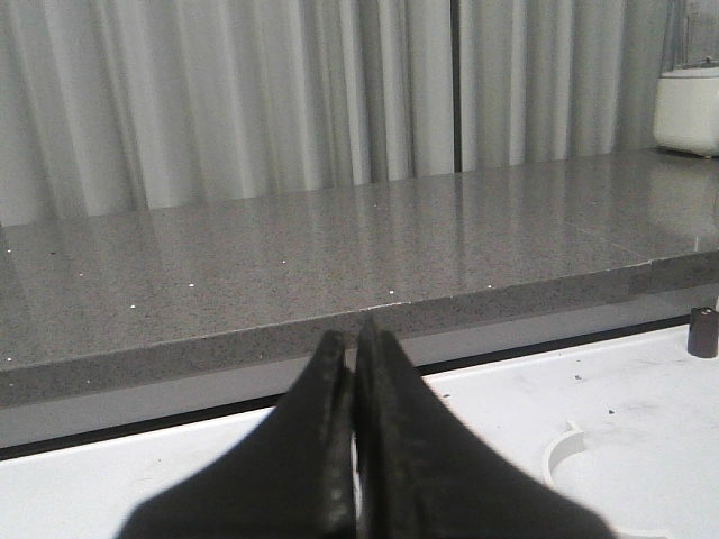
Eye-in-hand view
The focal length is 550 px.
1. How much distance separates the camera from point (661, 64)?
131.9 centimeters
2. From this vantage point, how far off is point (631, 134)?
137.3 centimeters
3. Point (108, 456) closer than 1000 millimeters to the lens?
Yep
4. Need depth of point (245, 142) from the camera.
115.4 centimeters
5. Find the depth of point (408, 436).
7.5 centimeters
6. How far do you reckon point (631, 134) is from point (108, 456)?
132.6 centimeters
